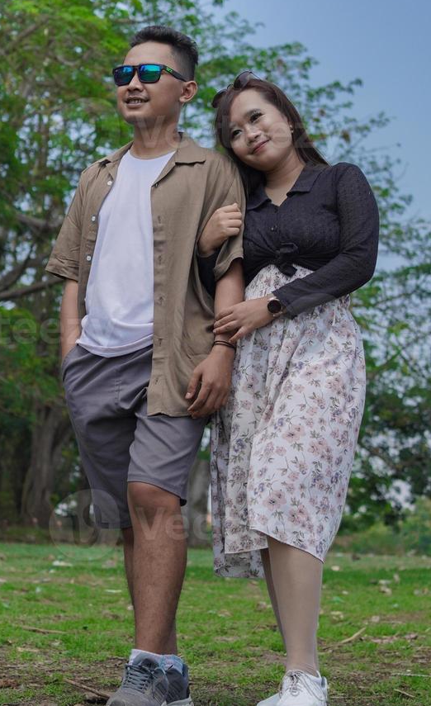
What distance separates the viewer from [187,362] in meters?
3.51

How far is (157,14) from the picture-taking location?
58.0ft

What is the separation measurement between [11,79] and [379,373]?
8.73 metres

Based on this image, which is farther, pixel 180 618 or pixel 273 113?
pixel 180 618

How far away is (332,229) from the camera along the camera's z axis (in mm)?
3526

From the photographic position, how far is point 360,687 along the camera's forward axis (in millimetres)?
4087

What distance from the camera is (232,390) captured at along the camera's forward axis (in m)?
3.57

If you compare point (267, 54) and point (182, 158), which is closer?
point (182, 158)

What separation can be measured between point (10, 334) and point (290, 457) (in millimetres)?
13607

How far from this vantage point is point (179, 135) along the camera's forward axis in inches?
153

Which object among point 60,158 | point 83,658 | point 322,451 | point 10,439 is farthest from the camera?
point 10,439

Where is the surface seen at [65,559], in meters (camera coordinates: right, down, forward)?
(-1.83, 2.52, 11.99)

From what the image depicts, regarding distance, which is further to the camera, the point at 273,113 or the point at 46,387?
the point at 46,387

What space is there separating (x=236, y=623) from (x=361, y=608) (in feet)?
4.69

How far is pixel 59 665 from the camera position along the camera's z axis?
4.50m

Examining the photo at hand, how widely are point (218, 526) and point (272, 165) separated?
53.7 inches

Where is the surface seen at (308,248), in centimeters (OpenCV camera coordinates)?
(33, -37, 353)

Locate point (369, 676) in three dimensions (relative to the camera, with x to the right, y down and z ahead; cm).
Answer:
(69, 144, 439)

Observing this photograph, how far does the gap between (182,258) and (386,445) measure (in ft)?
65.9

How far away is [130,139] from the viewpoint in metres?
14.9

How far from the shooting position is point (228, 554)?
3.56m

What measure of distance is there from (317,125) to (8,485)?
1687 centimetres

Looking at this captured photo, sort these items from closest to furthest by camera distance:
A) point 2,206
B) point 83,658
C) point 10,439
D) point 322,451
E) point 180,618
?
1. point 322,451
2. point 83,658
3. point 180,618
4. point 2,206
5. point 10,439
